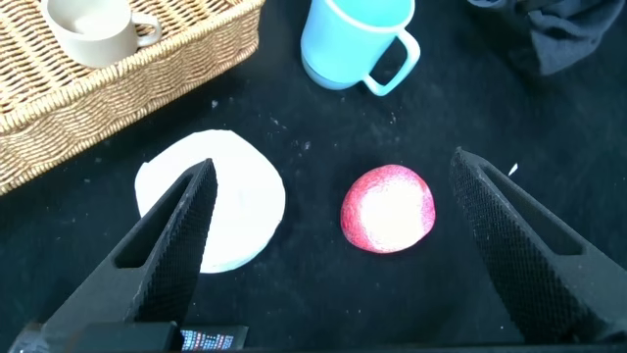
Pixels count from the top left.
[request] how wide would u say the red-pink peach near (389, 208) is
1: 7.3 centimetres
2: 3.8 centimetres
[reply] 1
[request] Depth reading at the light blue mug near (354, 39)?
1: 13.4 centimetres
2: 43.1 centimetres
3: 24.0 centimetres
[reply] 3
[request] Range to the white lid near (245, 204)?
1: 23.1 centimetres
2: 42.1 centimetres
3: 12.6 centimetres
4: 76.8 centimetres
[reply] 1
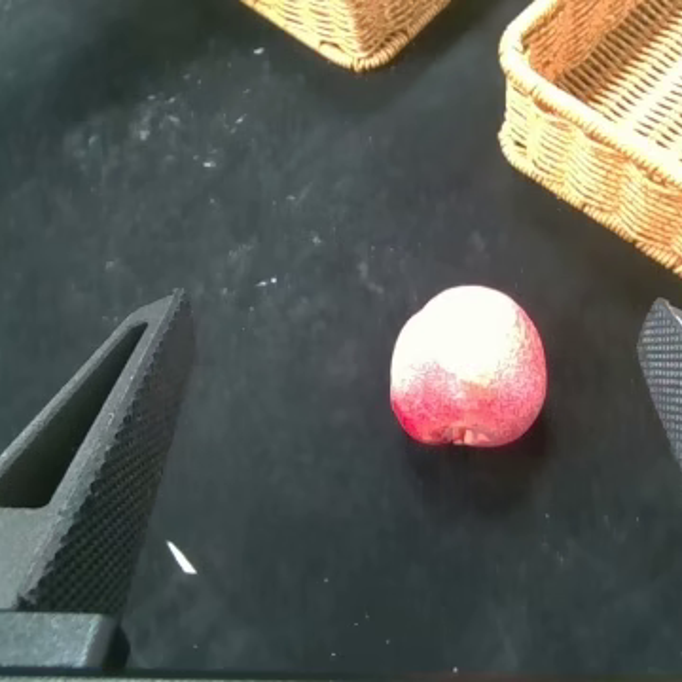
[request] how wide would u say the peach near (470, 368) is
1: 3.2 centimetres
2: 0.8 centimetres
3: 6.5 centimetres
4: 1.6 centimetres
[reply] 3
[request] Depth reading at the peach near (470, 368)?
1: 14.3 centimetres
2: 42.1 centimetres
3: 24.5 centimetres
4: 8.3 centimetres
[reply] 3
